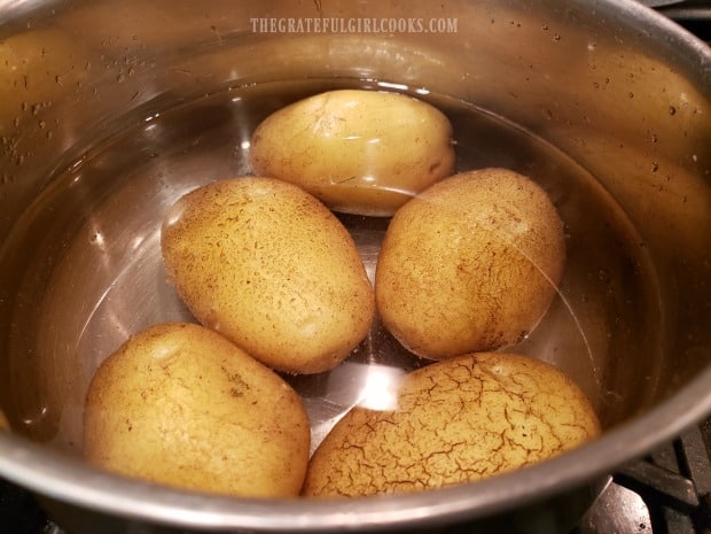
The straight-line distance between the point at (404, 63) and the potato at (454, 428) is 0.202 m.
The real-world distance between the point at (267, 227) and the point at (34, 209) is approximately 0.122 m.
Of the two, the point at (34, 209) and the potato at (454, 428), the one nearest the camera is the potato at (454, 428).
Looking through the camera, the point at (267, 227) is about 0.358 m away.
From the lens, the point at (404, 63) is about 0.456 m away.
